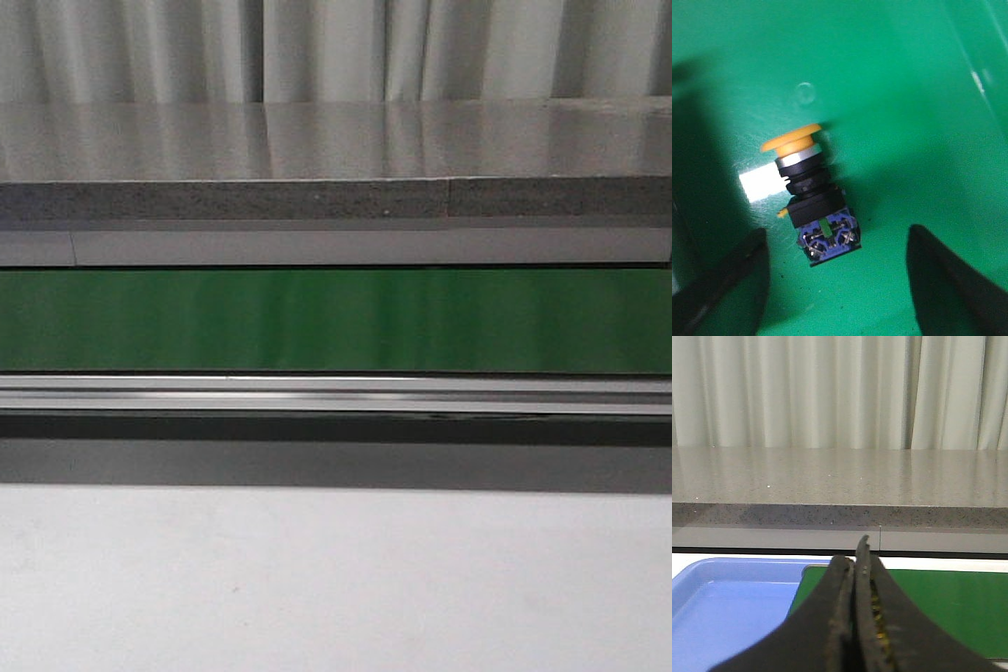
Q1. If I want the fingers aimed exactly at the blue tray at [708, 607], how do I shift them without going forward?
A1. 18.1cm to the left, 21.9cm down

Q2. How far forward must the end effector still travel before its fingertips come level with the blue tray at [708, 607]?
A2. 28.8cm

